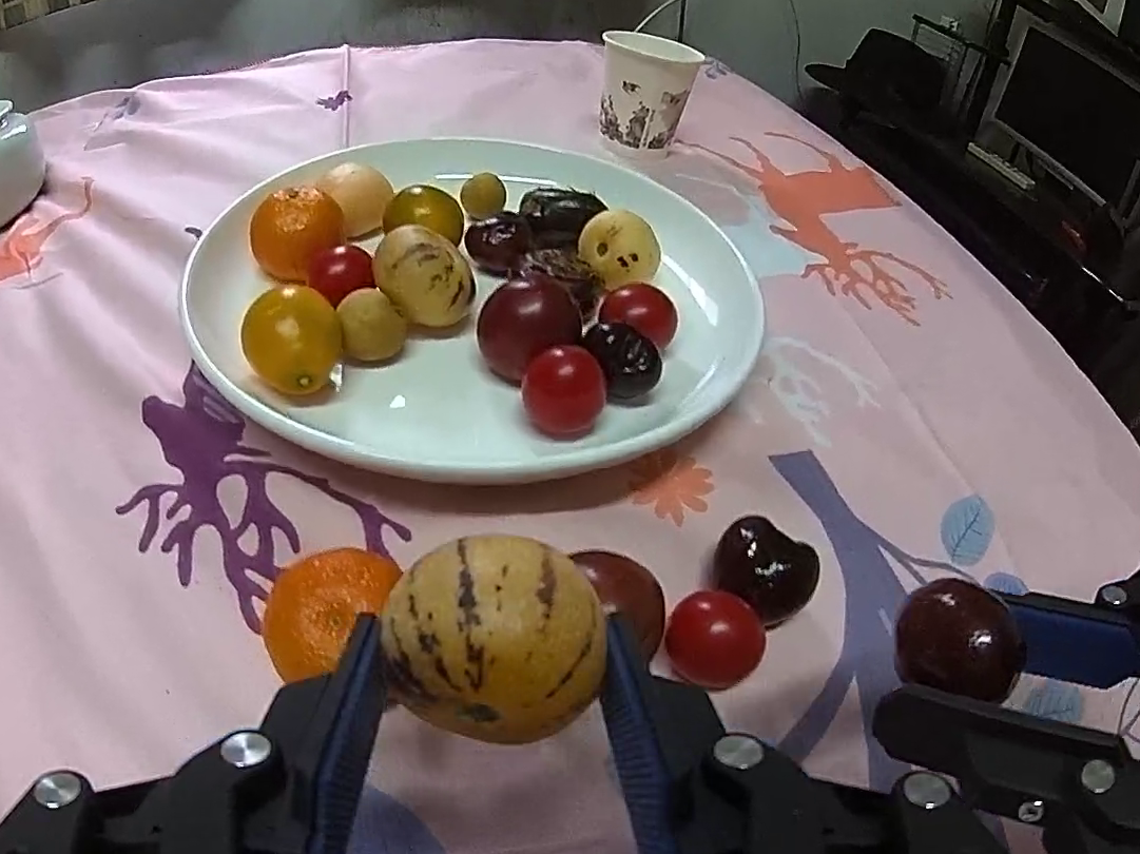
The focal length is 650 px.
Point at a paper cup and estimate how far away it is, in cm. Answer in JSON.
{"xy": [650, 72], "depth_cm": 35.9}
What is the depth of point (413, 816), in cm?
15.6
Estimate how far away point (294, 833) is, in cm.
6.7
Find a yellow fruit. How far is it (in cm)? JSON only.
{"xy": [491, 628], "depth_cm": 10.0}
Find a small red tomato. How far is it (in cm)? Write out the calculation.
Position in the image: (562, 390)
Edges: (521, 392), (605, 392)
Apparent span = 605 − 521 = 84 px
Physical span ≈ 2.9 cm
Depth = focal length × physical span ÷ apparent span = 650 × 2.9 ÷ 84 = 22.4 cm
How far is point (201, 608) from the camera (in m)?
0.192
